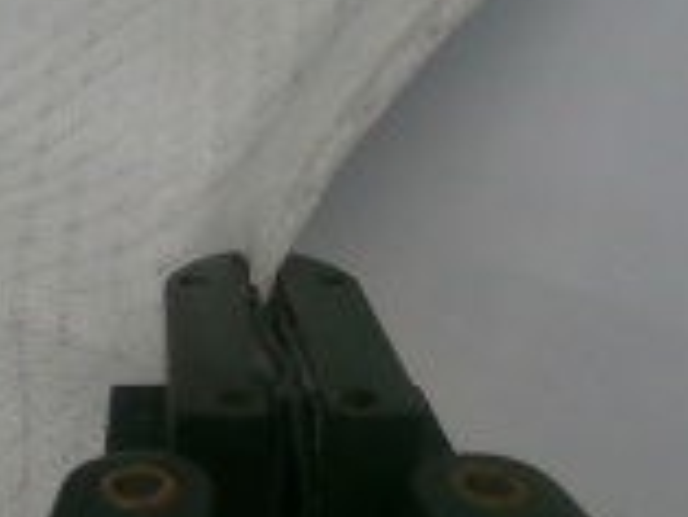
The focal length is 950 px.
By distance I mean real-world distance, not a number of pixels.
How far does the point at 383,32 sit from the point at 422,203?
2.8 centimetres

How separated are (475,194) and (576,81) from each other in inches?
0.99

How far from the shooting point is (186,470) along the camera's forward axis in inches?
2.86

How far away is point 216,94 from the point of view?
0.146 meters

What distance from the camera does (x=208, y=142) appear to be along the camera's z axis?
0.465ft

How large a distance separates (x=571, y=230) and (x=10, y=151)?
0.290 feet

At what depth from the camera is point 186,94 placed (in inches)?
5.81

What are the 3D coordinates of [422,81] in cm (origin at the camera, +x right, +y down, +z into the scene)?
(1.2, -2.9, 16.1)

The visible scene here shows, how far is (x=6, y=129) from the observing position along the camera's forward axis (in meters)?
0.150

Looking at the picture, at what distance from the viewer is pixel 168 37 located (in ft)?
0.505

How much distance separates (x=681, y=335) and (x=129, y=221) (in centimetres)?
8.3

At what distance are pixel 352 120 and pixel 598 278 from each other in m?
0.047

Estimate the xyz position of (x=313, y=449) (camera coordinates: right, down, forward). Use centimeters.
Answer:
(-0.3, 1.6, 8.1)

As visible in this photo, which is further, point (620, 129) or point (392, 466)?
point (620, 129)

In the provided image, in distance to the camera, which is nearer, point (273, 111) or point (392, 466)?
point (392, 466)

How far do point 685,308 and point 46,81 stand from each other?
10.6cm

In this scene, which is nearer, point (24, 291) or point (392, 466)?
point (392, 466)

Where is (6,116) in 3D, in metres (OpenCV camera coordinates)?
(-0.056, -0.024, 0.151)

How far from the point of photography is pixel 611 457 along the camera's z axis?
0.146 m

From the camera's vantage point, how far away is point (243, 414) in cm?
7.8

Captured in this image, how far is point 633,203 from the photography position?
155mm
